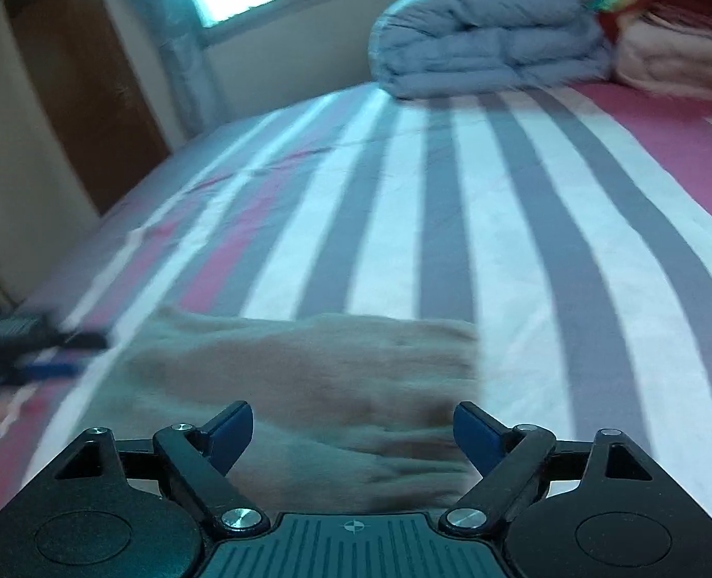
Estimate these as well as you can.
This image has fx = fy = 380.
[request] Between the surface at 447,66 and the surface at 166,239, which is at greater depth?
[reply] It's the surface at 447,66.
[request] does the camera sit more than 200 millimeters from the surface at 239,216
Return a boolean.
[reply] true
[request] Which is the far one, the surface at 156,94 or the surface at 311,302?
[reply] The surface at 156,94, by depth.
